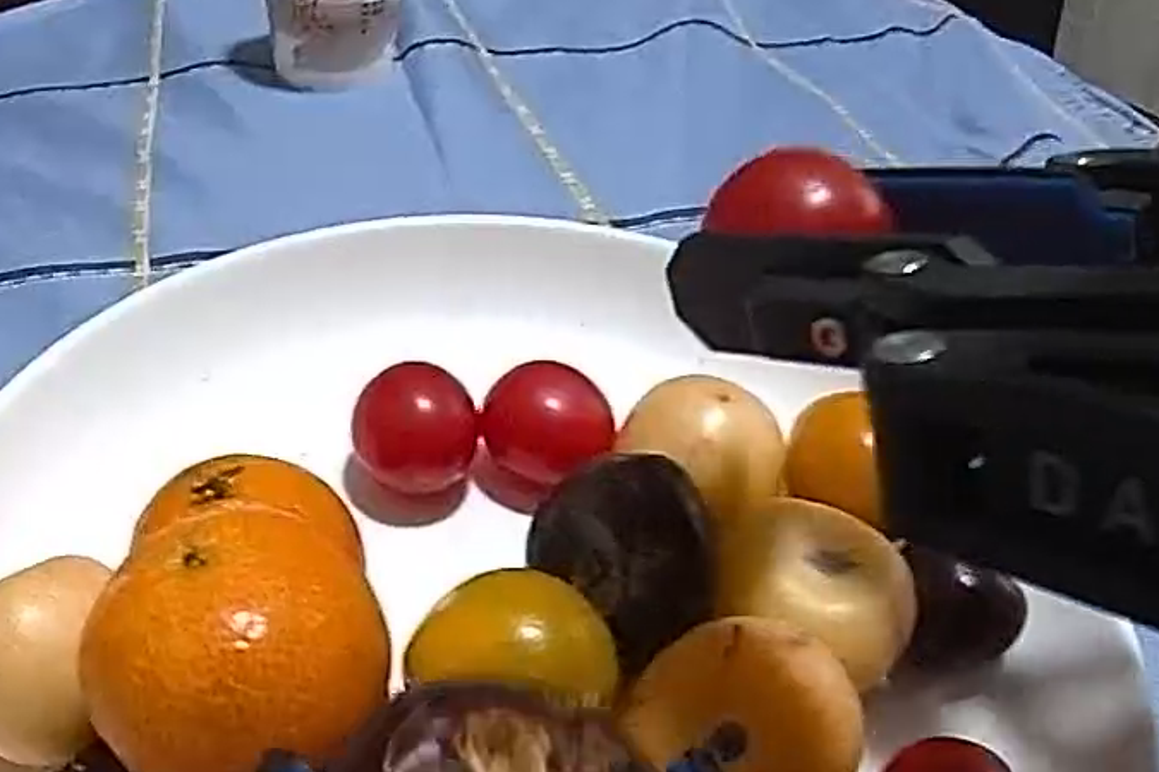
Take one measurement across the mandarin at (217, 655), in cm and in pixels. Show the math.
Real size ~ 4.5 cm
Edge pixels: (91, 723), (365, 578)
Apparent size = sqrt((365 - 91)**2 + (723 - 578)**2) = 310 px
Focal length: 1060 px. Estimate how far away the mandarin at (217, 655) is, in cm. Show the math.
Depth = focal length * real size / apparent size = 1060 * 4.5 / 310 = 15.4 cm
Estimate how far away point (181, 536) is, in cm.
14.9
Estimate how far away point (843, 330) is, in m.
0.122
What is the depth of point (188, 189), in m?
0.360
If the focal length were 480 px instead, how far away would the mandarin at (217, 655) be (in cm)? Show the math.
Depth = focal length * real size / apparent size = 480 * 4.5 / 310 = 7.0 cm
